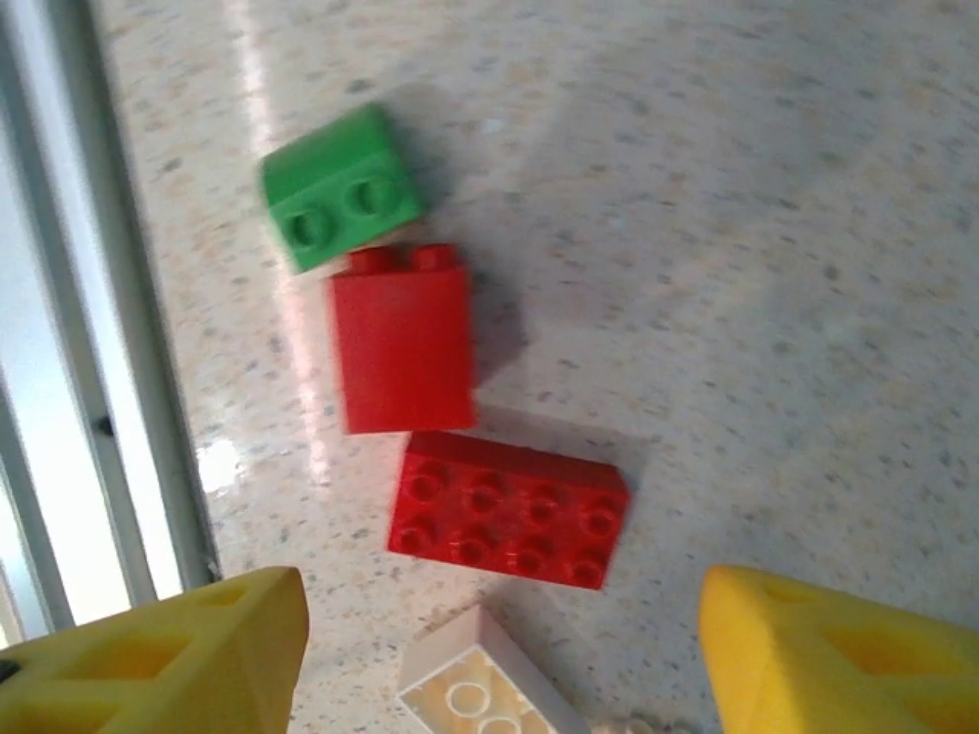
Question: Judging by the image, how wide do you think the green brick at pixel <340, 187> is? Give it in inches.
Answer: Approx. 1.3 inches

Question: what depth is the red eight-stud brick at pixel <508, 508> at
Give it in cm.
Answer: Approx. 16.4 centimeters

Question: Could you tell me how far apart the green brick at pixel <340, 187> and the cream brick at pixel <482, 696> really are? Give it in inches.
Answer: Approx. 5.9 inches

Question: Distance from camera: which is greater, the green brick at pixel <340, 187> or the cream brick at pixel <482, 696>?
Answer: The cream brick

